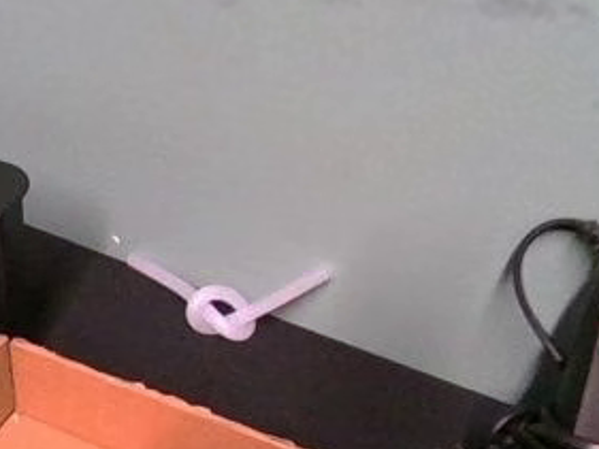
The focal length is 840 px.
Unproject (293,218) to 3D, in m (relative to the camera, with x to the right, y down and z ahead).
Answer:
(-0.003, -0.002, 0.354)

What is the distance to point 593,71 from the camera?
0.280 m

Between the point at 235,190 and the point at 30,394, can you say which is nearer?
the point at 30,394

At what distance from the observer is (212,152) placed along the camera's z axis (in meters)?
0.351

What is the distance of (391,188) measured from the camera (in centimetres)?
32.9

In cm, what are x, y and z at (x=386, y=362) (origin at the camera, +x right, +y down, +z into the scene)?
(3.8, 6.2, 37.4)

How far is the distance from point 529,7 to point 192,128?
0.450 feet

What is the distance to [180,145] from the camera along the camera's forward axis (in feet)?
1.166

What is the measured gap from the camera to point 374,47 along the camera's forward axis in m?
0.302

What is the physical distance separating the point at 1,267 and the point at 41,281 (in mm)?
99

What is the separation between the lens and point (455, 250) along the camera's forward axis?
334 millimetres

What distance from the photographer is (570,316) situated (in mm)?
327

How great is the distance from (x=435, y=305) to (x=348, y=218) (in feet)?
0.168

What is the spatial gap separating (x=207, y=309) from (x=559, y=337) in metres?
0.145

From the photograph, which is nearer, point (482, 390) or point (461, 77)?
point (461, 77)

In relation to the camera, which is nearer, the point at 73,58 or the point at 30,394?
the point at 30,394

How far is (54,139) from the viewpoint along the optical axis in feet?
1.245

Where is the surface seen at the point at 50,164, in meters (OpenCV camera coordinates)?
(-0.117, -0.028, 0.389)

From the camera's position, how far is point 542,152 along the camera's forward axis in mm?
300

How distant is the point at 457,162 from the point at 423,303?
6.7 cm

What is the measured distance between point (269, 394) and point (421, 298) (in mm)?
74
